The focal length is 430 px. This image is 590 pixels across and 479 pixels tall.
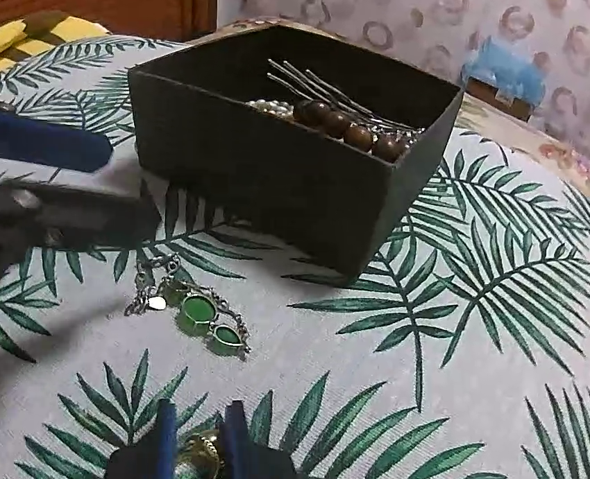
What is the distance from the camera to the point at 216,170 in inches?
7.19

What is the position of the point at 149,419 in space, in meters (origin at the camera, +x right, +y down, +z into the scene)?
(-0.044, 0.056, 0.118)

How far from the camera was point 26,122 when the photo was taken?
135 millimetres

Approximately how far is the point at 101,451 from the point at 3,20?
96.6 cm

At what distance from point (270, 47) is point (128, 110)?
4.04 inches

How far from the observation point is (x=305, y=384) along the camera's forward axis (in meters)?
0.137

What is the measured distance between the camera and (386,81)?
24.2 cm

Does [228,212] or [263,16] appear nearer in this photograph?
[228,212]

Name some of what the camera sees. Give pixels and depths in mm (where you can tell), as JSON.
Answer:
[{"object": "green-stone chain", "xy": [196, 303]}, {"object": "gold ring", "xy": [203, 459]}, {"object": "black box", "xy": [272, 175], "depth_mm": 167}, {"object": "leaf-print cloth", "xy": [480, 397], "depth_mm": 144}]

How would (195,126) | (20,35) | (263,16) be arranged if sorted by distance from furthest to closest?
(263,16)
(20,35)
(195,126)

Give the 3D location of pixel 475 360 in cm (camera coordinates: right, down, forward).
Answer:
(7.4, 4.4, 15.6)

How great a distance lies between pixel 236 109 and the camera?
157 mm

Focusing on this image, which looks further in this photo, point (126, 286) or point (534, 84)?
point (534, 84)

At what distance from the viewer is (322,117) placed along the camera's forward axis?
20.8 centimetres

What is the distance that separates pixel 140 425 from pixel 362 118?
0.179 m

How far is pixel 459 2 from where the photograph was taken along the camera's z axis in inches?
64.69

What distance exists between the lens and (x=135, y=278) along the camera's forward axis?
0.521 feet

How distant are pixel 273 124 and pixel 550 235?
190mm
